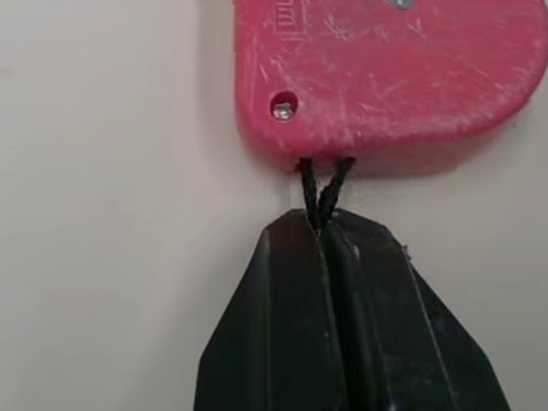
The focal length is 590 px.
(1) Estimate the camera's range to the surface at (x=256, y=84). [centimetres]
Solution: approx. 9.4 cm
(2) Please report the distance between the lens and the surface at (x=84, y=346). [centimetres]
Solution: approx. 9.3 cm
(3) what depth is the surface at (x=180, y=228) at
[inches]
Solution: approx. 3.9 in
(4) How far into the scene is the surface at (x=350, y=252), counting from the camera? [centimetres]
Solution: approx. 8.3 cm
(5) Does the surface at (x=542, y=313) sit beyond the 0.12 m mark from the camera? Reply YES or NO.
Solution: NO
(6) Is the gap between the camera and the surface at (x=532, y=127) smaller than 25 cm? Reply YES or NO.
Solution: YES
